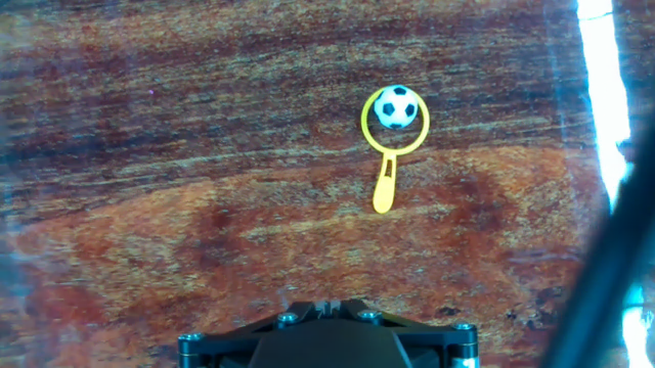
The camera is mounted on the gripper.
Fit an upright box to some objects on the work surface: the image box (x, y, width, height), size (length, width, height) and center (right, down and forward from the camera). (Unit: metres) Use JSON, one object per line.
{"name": "small soccer ball", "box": [374, 85, 45, 45], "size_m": [0.034, 0.033, 0.033], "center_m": [0.055, -0.061, 0.382]}

